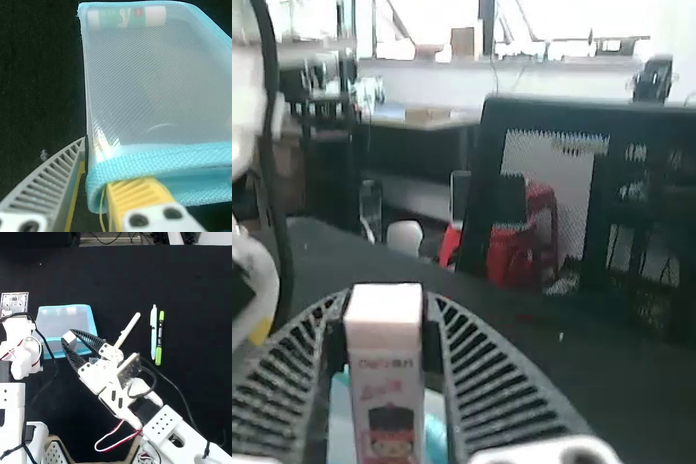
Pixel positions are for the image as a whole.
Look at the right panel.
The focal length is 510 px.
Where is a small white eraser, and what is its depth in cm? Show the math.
Location: (385, 406)
Edge pixels: (350, 389), (423, 389)
Size in pixels = 423 - 350 = 73 px
Actual size ~ 1.7 cm
Depth = focal length * actual size / size in pixels = 510 * 1.7 / 73 = 11.9 cm
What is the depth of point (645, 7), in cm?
210.0
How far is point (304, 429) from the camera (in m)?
0.083
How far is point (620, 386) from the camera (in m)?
0.377
